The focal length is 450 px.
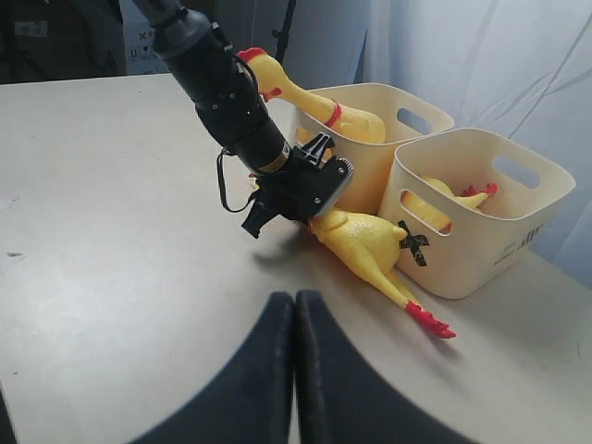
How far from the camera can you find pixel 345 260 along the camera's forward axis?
556 millimetres

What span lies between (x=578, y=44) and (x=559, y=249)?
0.34m

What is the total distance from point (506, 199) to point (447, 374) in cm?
33.9

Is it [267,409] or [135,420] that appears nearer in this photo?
[267,409]

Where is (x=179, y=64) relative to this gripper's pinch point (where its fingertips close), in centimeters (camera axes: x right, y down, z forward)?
(-10.2, -15.4, 28.0)

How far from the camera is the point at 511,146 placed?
69.7 cm

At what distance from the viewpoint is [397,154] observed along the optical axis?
0.59 meters

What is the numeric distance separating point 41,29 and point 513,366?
1.86 m

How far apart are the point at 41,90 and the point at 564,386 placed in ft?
3.09

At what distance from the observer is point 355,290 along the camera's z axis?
570mm

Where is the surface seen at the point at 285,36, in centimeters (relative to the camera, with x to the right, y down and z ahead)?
(-2.5, -44.6, 123.0)

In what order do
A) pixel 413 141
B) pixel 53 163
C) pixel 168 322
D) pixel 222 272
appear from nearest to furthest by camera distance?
pixel 168 322 → pixel 222 272 → pixel 413 141 → pixel 53 163

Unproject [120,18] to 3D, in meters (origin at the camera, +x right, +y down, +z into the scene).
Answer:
(-0.624, -0.659, 1.652)

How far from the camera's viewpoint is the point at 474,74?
879mm

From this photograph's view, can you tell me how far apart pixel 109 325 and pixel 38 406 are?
3.79 inches

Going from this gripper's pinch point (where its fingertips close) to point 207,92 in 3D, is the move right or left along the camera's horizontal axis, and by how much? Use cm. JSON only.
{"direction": "left", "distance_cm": 8.2}

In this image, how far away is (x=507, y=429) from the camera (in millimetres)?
450

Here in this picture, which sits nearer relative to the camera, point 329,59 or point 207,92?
point 207,92

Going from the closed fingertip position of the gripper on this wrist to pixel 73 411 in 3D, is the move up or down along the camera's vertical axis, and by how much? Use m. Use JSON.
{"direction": "down", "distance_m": 0.145}

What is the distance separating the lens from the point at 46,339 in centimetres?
44.5

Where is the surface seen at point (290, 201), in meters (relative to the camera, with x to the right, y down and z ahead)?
(-0.004, -0.001, 0.542)

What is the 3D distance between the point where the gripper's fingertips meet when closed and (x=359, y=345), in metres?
0.41

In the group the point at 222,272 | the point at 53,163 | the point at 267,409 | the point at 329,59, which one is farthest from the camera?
the point at 329,59

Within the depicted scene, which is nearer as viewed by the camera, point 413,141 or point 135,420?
point 135,420

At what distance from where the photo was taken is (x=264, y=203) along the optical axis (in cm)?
55.1

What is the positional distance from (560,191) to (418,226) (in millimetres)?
216

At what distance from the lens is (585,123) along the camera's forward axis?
736 mm
